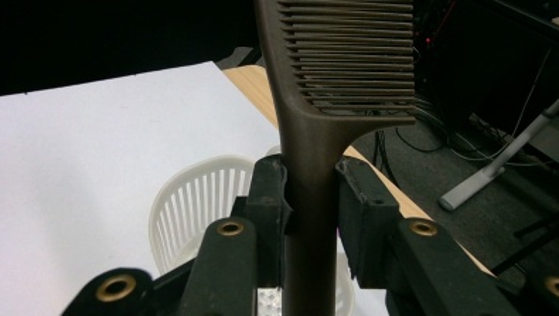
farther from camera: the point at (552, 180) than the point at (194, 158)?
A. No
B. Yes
B.
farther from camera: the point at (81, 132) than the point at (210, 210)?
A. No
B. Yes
B.
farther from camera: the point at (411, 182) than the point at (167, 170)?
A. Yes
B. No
A.
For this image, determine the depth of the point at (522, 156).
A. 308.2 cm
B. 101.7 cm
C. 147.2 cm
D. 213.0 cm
C.
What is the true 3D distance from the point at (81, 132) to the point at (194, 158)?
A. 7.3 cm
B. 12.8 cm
B.
